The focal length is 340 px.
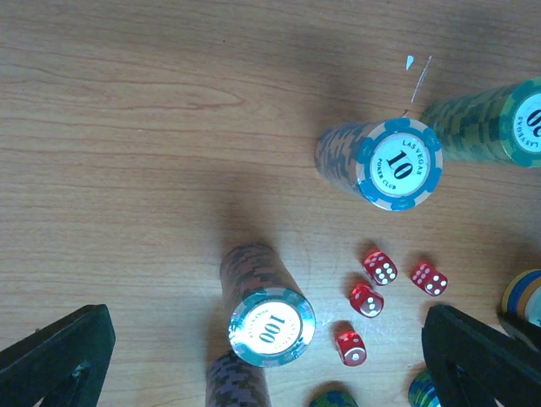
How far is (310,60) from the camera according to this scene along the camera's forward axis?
19.8cm

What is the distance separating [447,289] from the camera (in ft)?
0.790

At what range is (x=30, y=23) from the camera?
6.80 inches

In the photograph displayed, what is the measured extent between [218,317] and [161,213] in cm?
7.6

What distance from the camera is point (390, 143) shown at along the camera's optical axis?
0.469 feet

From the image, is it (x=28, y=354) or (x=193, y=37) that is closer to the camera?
(x=28, y=354)

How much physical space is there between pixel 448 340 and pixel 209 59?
17.4 centimetres

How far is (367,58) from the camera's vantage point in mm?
202

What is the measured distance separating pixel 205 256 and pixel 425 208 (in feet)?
0.482

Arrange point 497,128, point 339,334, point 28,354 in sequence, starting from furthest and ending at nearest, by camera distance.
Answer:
1. point 339,334
2. point 497,128
3. point 28,354

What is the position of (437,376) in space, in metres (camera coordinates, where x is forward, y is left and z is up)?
(0.088, -0.043, -0.045)

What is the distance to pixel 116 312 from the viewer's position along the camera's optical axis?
0.681 feet

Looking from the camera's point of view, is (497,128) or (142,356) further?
(142,356)

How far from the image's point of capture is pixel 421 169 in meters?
0.147

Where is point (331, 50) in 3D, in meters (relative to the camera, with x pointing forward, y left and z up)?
(0.198, -0.036, 0.089)

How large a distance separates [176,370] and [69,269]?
94mm

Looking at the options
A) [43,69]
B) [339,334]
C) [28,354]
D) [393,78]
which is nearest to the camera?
[28,354]

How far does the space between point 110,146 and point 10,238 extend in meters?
0.079

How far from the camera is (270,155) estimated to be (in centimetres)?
20.4

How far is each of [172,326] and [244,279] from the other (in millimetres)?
83

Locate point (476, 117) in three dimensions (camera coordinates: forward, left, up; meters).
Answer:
(0.165, -0.100, 0.042)

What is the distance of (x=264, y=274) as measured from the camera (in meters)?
0.161

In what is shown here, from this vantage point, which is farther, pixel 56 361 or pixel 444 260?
pixel 444 260
